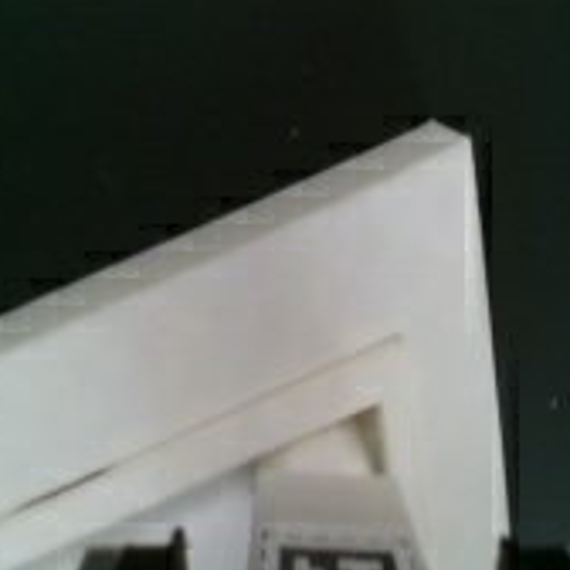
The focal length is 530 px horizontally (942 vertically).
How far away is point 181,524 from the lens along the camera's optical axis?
157 mm

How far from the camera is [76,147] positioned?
143mm

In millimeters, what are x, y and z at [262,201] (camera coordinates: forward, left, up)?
(145, 6, 13)

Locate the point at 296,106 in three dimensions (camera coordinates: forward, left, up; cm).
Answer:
(14.4, -0.3, 2.7)

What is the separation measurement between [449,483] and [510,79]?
65mm

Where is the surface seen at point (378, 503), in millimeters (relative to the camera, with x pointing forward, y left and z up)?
(101, -18, -23)

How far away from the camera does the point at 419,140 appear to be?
0.135m

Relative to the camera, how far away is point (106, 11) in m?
0.139

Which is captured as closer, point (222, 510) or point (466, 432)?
point (466, 432)

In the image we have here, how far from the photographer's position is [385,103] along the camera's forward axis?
14.5cm

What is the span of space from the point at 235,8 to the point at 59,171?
5.2 cm

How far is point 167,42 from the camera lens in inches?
5.54

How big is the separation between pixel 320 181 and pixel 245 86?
0.025 meters

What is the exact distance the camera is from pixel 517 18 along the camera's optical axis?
0.469 ft

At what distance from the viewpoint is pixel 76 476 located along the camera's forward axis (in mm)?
125

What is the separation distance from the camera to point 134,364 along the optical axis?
122mm

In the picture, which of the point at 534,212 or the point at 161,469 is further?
the point at 534,212

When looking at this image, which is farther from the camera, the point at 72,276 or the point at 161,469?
the point at 72,276

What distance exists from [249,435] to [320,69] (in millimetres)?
58

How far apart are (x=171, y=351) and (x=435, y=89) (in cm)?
8.0

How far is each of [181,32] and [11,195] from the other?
0.051 metres
